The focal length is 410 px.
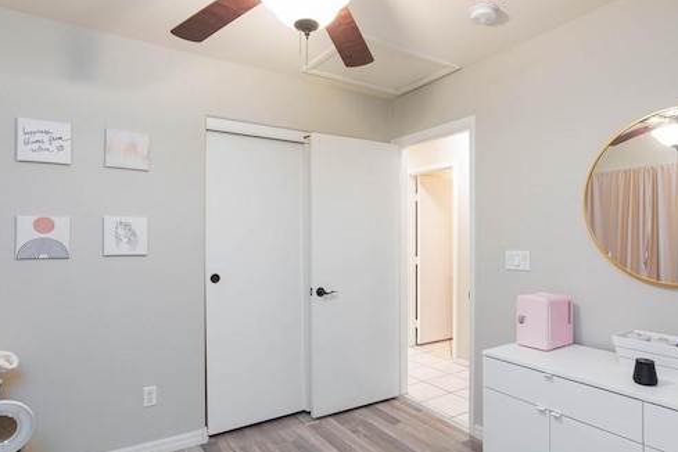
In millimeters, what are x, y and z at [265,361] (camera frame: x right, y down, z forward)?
(-529, 991, 3007)

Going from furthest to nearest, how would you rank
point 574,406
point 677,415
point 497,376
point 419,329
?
point 419,329 → point 497,376 → point 574,406 → point 677,415

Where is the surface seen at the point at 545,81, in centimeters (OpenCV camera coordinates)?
(120, -83, 236)

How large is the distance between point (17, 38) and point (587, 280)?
3268mm

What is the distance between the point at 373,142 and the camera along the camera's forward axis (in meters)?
3.41

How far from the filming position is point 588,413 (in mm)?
1576

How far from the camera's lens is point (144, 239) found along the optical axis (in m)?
2.58

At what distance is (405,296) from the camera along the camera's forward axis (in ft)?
11.4

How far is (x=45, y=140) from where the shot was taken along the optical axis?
236 centimetres

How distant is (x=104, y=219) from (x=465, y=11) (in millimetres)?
2297

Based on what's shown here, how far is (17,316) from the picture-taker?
2.27m

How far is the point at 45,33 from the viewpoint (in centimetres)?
240

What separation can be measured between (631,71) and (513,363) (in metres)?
1.54

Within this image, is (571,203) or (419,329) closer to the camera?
(571,203)

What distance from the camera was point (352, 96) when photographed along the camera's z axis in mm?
3415

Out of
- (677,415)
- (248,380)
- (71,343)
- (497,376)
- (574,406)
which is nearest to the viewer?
(677,415)

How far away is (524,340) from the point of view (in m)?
2.09

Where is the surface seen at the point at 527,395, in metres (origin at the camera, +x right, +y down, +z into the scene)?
(0.87, 0.78, 1.81)

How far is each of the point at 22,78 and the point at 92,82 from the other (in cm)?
31

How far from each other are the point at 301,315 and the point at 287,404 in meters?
0.67

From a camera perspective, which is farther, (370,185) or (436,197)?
(436,197)

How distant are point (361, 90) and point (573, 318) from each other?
7.52 ft

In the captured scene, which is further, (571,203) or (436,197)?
(436,197)
